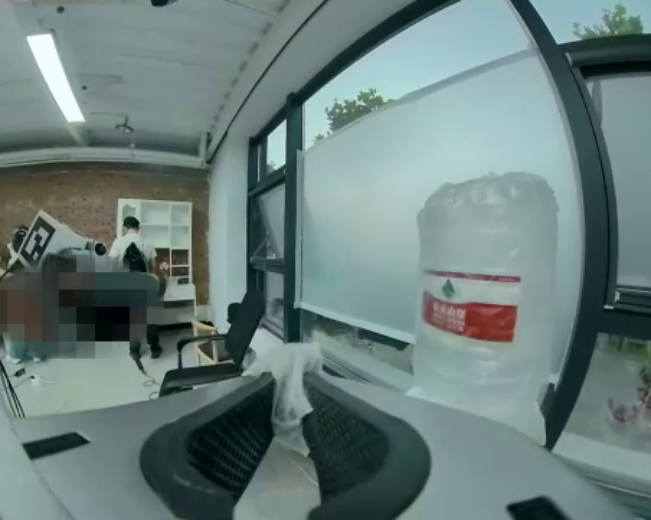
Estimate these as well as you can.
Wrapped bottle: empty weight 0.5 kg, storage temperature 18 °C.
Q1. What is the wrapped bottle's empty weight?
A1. The wrapped bottle's empty weight is 0.5 kg.

Q2. Measure the straight-line distance from the surface at (x=264, y=92) to the spot located at (x=291, y=382). Use a full sentence.
A2. The distance of the surface at (x=264, y=92) from the spot located at (x=291, y=382) is about 2254 millimeters.

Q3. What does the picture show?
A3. A room with a brick wall, large windows, a black chair, a white shelf, people in the background and a big plastic-wrapped bottle with a red and white label, with black gripper fingers in front.

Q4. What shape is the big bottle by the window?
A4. It is roughly cylindrical.

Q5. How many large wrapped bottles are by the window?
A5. There is one large wrapped bottle by the window.

Q6. The surface at (x=274, y=140) vs the spot located at (x=291, y=382): how much deeper into the scene is the first? Use a full sentence.
A6. The camera's distance to the surface at (x=274, y=140) is greater than its distance to the spot located at (x=291, y=382) by 2027 millimeters.

